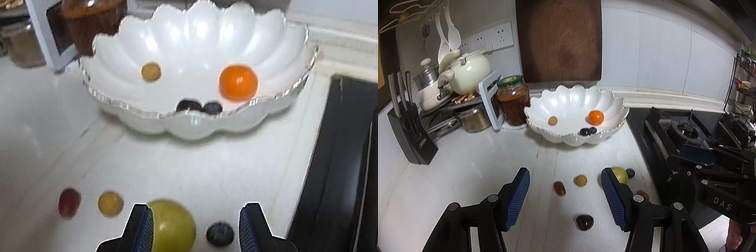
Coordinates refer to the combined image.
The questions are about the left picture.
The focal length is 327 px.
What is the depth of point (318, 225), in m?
0.248
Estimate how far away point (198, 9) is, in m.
0.483
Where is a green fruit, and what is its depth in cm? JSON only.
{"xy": [173, 229], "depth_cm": 22.4}
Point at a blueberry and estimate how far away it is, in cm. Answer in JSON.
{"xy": [220, 233], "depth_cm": 24.4}
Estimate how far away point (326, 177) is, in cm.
28.7
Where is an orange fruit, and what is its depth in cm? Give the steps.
Position in the image: (237, 82)
Edge pixels: (218, 83), (258, 83)
Span in pixels = 258 - 218 = 40 px
True span: about 4.5 cm
Depth = focal length * true span / span in pixels = 327 * 4.5 / 40 = 36.8 cm
